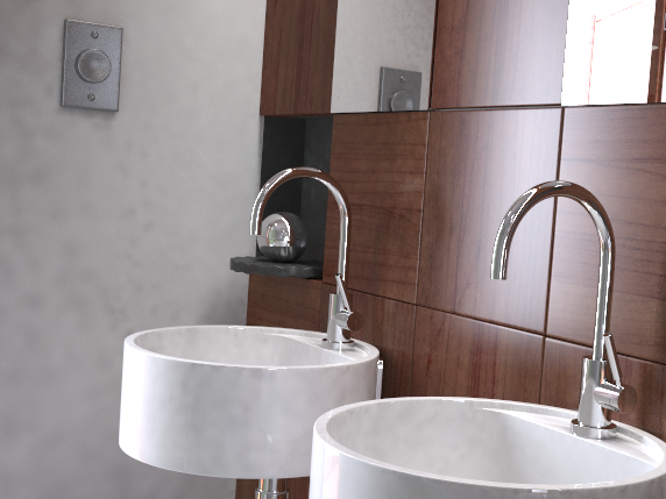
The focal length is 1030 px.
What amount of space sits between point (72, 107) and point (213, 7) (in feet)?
1.18

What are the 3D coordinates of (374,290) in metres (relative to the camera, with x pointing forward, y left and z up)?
(1.80, -0.07, -0.07)

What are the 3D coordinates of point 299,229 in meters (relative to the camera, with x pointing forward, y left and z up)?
(2.04, 0.06, 0.04)

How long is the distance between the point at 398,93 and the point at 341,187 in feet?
0.62

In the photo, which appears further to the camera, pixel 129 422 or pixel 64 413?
pixel 64 413

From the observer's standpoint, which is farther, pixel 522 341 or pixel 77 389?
pixel 77 389

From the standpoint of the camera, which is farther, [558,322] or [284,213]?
[284,213]

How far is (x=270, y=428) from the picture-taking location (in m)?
1.53

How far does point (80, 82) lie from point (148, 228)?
31 cm

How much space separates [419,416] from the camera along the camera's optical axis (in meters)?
1.36

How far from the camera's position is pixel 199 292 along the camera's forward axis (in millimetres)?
2178

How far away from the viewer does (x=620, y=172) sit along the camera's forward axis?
1297 millimetres

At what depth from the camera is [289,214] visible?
2.06 meters

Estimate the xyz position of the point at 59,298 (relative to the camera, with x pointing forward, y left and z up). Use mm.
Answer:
(2037, 521, -94)

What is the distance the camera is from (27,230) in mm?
1994

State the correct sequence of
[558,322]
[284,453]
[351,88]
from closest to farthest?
[558,322]
[284,453]
[351,88]

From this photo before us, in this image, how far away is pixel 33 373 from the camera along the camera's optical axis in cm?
203

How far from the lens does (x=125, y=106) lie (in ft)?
6.78

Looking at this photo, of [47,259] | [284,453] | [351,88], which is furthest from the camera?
[47,259]

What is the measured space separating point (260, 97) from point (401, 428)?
1048 millimetres

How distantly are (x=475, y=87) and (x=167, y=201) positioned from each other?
801 mm

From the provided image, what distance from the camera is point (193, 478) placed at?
7.25 feet

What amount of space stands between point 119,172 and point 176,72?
0.76 feet
